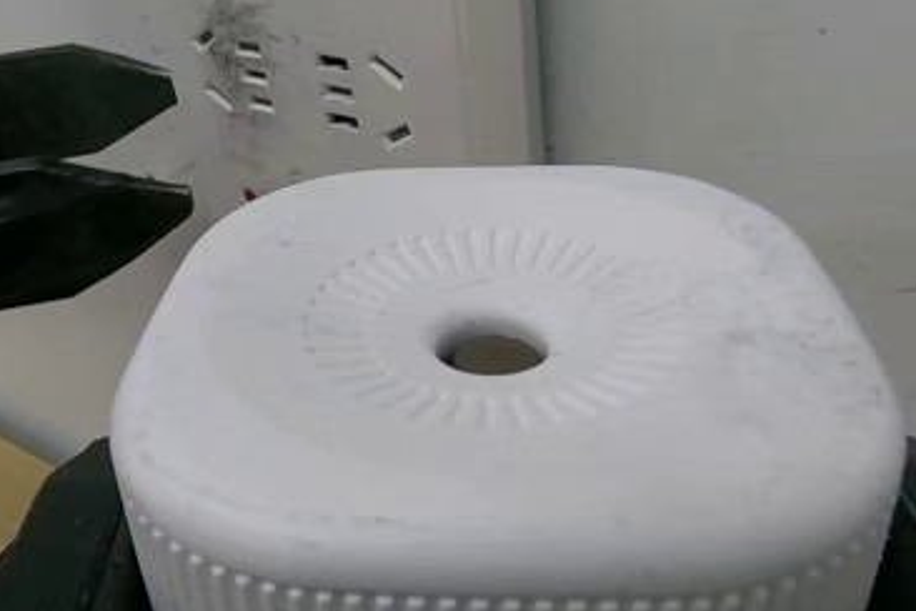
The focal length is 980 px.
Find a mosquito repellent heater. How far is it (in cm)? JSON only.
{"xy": [509, 514], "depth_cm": 5.9}
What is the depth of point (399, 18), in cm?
20.7
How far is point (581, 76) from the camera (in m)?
0.21
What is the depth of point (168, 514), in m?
0.06
